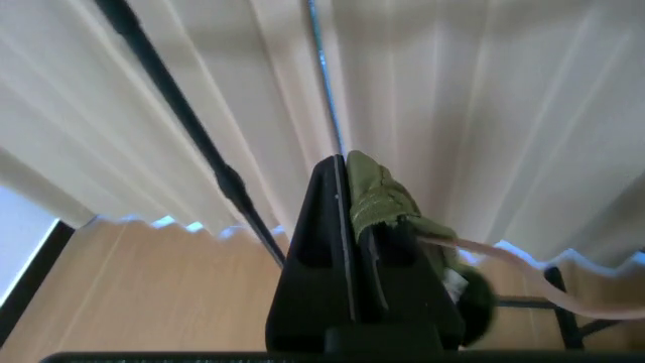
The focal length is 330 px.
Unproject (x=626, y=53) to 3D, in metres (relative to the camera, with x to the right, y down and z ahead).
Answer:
(0.485, -0.195, 0.520)

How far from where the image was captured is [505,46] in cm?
53.4

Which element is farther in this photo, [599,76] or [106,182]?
[106,182]

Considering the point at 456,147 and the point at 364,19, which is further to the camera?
the point at 456,147

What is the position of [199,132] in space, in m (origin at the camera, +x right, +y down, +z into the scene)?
(-0.136, -0.052, 0.374)

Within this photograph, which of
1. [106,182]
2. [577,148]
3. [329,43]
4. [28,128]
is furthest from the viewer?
[106,182]

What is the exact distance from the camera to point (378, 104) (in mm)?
670

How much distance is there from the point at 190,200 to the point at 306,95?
70.5 centimetres

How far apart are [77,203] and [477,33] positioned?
1.620m

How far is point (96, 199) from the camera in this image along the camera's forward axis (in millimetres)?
1358

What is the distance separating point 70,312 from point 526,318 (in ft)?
5.480

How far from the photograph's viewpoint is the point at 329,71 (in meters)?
0.560

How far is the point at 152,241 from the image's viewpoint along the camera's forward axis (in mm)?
1428

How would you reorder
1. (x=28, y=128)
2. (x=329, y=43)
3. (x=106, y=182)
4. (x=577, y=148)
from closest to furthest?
(x=329, y=43) → (x=577, y=148) → (x=28, y=128) → (x=106, y=182)

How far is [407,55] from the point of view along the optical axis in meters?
0.556

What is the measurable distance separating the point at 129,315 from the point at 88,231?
0.524m

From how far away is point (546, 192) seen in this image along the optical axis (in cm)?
81.5

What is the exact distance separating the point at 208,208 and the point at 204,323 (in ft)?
1.363

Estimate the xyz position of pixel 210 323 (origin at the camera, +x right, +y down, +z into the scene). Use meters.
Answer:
(-0.391, 0.522, 1.179)

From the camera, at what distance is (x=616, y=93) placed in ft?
1.862

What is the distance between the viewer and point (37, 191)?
1297mm

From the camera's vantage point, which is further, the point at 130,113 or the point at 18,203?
the point at 18,203

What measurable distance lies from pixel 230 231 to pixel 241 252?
0.115m
